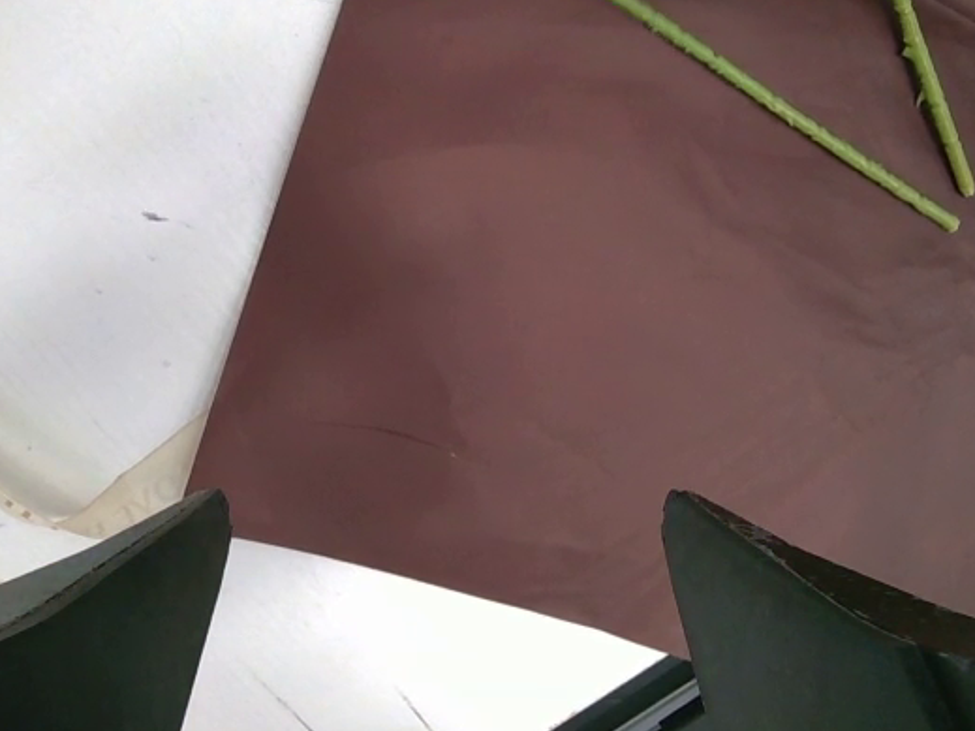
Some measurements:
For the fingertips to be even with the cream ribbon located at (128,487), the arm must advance 3 inches.
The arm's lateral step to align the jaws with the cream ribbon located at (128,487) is 5 inches to the left.
